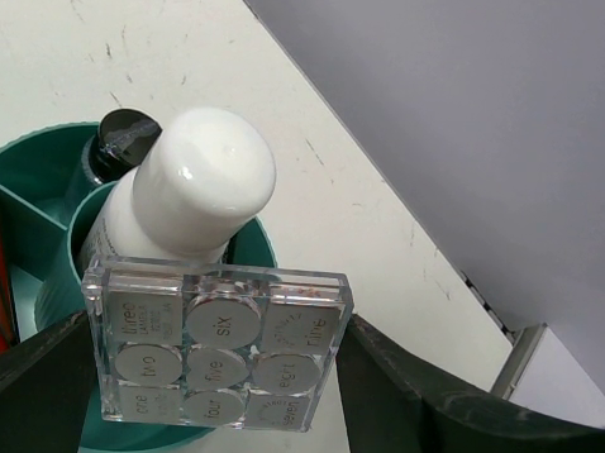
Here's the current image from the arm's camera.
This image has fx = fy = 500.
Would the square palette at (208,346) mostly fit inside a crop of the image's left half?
Yes
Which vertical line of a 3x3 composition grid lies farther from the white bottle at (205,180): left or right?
Right
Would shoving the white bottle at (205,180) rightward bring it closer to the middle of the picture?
Yes
